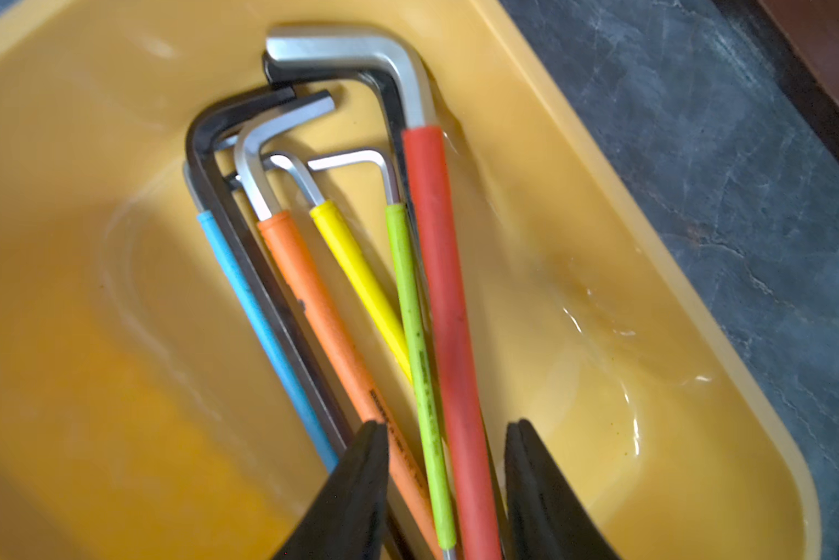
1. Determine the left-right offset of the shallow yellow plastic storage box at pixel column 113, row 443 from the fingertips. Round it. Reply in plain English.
The left/right gap between the gripper fingers and the shallow yellow plastic storage box at pixel column 113, row 443 measures 10 cm left.
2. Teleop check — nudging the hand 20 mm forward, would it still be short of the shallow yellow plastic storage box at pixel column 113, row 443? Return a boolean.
False
